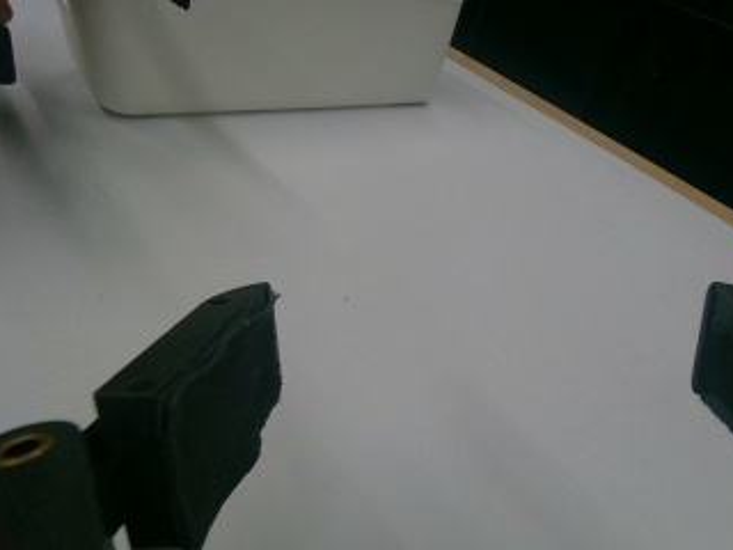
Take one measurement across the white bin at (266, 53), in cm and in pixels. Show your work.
Physical size ≈ 26.0 cm
Edges: (76, 58), (443, 58)
Size in pixels = 443 - 76 = 367 px
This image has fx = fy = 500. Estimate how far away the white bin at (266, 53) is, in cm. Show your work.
Distance from the camera = focal length × physical size / size in pixels = 500 × 26.0 / 367 = 35.4 cm
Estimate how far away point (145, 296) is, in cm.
20.9
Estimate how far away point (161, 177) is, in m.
0.27
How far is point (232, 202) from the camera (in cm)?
27.4
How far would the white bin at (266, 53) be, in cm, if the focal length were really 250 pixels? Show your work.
Distance from the camera = focal length × physical size / size in pixels = 250 × 26.0 / 367 = 17.7 cm
